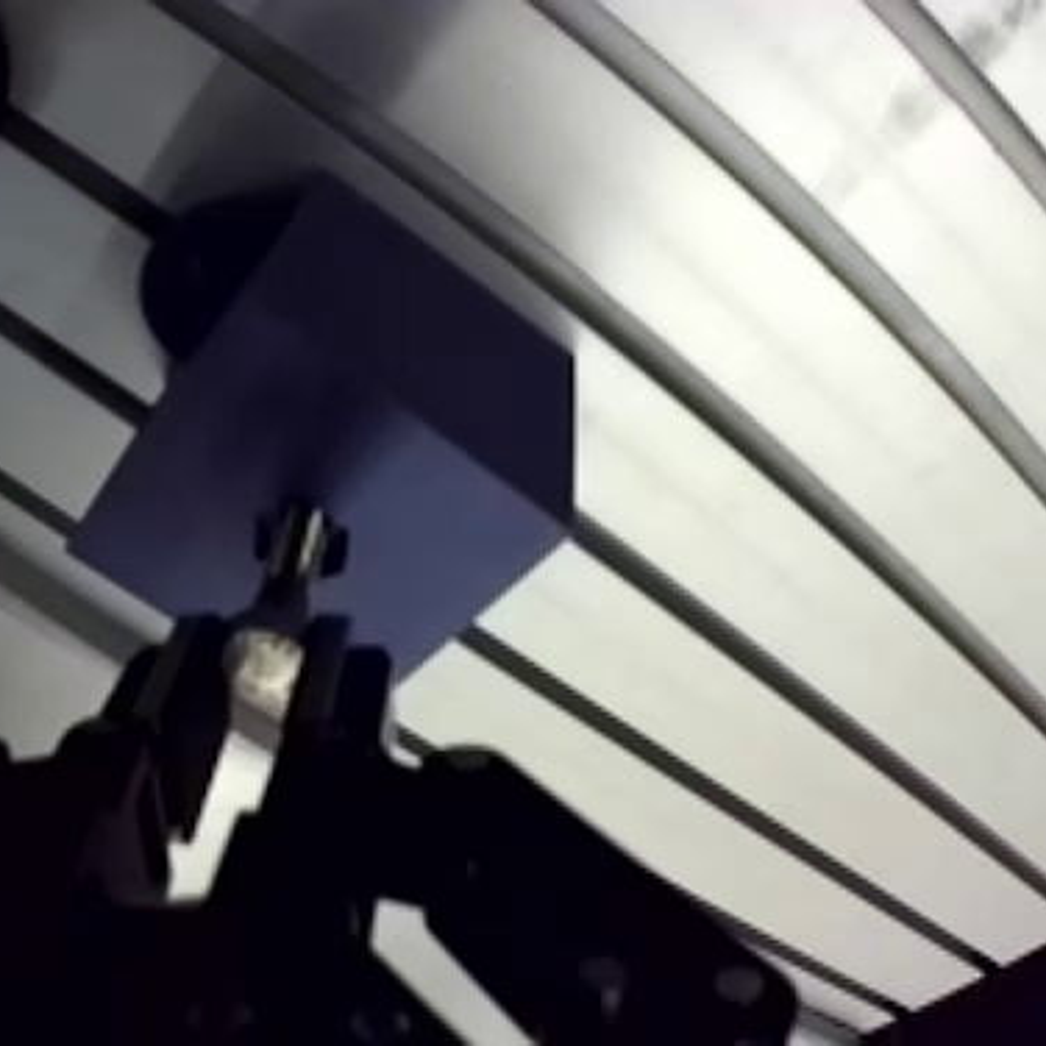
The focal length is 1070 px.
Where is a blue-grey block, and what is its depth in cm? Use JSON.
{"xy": [365, 396], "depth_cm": 18.4}
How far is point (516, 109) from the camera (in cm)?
21.6
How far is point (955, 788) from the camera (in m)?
0.334
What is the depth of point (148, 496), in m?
0.201
